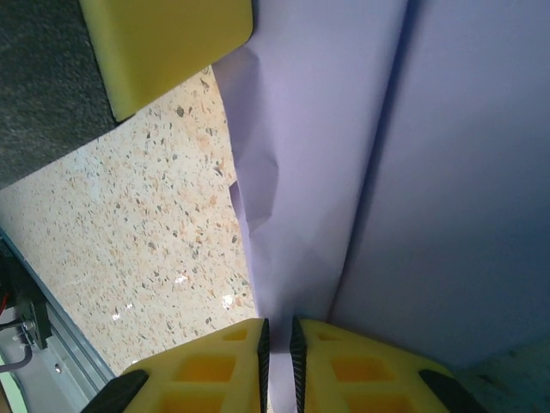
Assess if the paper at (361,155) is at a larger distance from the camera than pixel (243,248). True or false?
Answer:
false
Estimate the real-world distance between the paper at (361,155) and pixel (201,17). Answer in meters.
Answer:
0.040 m
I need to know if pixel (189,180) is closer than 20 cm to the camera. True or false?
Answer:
true
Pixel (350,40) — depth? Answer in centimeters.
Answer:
6.2 cm
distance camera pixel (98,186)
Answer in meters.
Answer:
0.166 m
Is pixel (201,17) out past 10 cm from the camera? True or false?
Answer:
false
